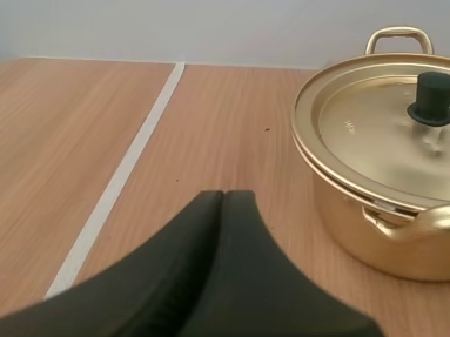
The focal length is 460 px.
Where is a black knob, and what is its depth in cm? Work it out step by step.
Pixel: (437, 86)
Endpoints: (430, 124), (434, 72)
Span in pixels = sqrt((434 - 430)^2 + (124 - 72)^2) = 52 px
Real span: about 3.1 cm
Distance from the camera = focal length * real span / span in pixels = 460 * 3.1 / 52 = 27.4 cm
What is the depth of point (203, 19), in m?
0.477
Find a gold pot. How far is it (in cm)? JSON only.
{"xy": [434, 177], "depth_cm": 23.6}
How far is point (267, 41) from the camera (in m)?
0.485
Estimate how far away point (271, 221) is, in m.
0.306
